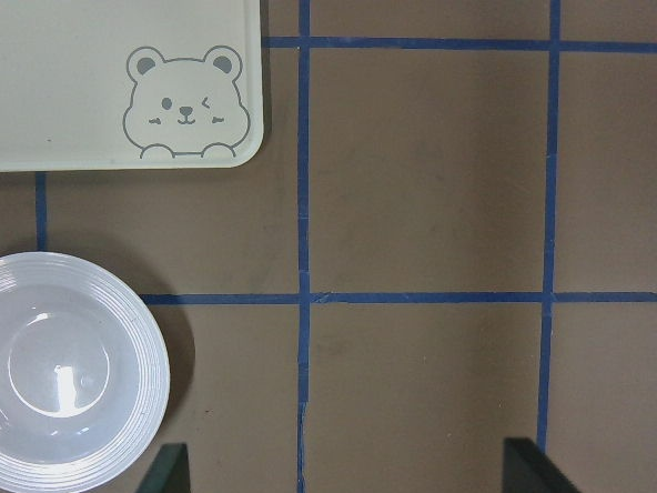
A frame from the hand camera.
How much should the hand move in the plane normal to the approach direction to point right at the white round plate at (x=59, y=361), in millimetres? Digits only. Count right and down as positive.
(-243, 67)
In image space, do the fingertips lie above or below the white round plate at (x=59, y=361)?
below
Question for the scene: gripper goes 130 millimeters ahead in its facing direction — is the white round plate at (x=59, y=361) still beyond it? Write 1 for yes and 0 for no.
1
